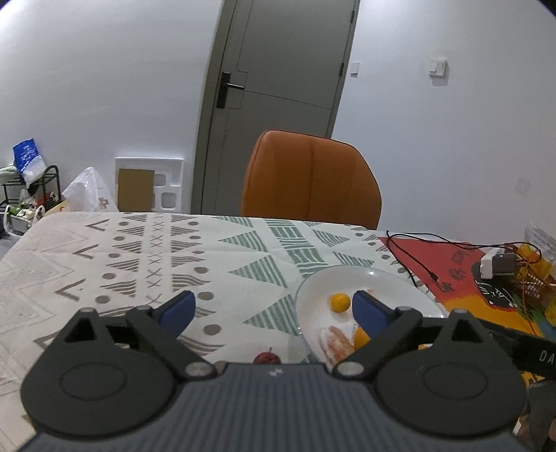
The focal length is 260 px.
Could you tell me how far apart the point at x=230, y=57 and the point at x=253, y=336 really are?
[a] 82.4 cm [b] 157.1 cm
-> b
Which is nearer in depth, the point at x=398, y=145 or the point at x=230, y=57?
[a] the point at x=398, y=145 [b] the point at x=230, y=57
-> a
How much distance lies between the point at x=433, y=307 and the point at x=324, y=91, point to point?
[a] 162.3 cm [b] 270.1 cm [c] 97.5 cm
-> a
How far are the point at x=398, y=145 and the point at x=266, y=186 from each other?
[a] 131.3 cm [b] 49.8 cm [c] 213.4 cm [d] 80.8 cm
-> d
